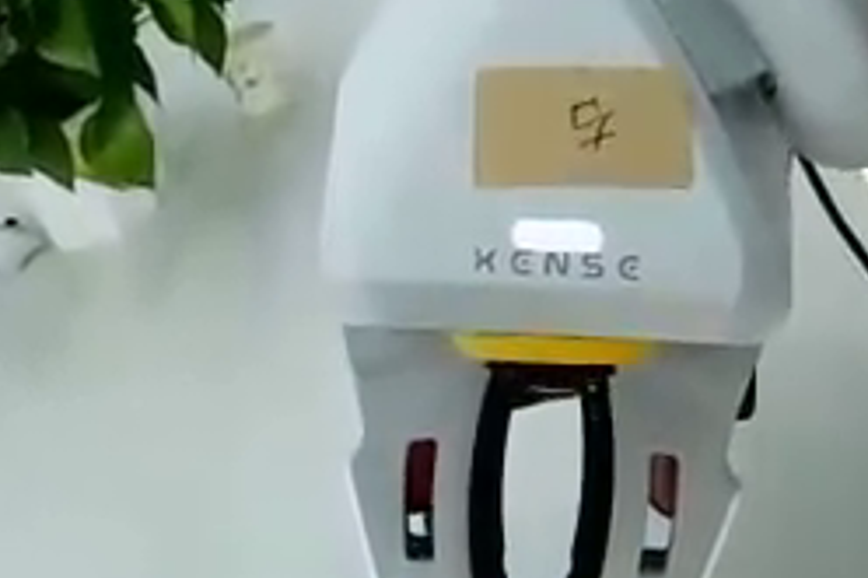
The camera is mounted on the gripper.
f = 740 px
Operator: Is the pixel column number of the leafy green potted plant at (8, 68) higher than that of the image's centre column?
Robot: no
Operator: To tow the leafy green potted plant further from the centre of the photo, which side of it should the rope be tied to, right or left?
Robot: left
